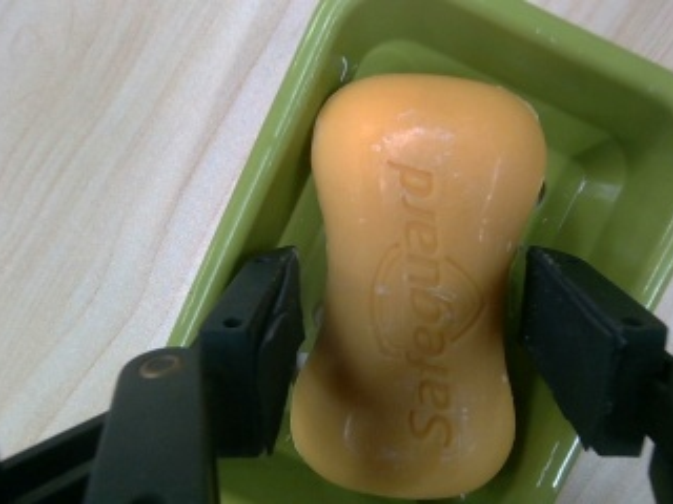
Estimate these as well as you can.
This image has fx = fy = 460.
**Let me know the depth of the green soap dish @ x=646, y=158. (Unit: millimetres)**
Around 103 mm

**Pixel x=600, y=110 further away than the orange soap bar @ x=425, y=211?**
Yes

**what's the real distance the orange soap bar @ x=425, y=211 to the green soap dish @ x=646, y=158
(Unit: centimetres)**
Around 6.7 cm

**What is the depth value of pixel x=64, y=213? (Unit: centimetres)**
Around 13.8 cm

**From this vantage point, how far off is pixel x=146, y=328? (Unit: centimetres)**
Around 13.9 cm

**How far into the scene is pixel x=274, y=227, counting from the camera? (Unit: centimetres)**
Around 11.0 cm

